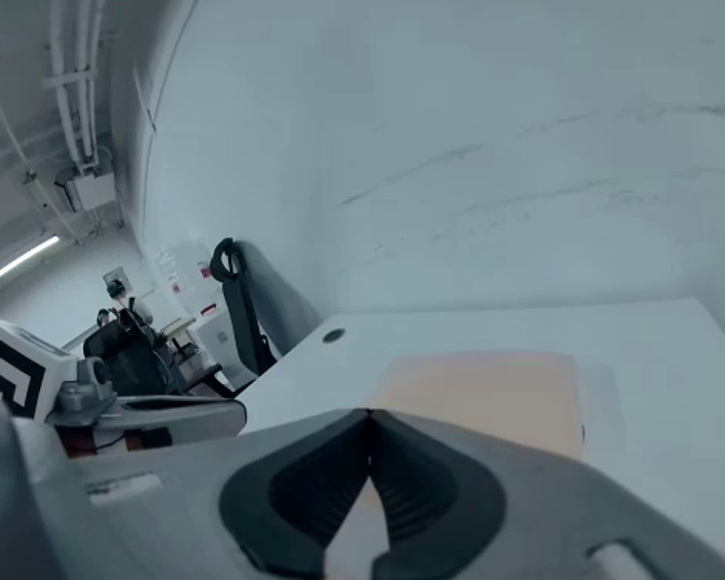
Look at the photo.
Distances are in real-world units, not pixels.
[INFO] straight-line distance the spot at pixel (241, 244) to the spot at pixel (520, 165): 104.2 cm
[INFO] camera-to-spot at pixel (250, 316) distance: 83.4 cm
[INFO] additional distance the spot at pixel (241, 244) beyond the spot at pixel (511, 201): 62.4 cm
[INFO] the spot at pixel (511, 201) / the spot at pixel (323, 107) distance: 46.0 cm
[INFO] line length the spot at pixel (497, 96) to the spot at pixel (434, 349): 46.0 cm
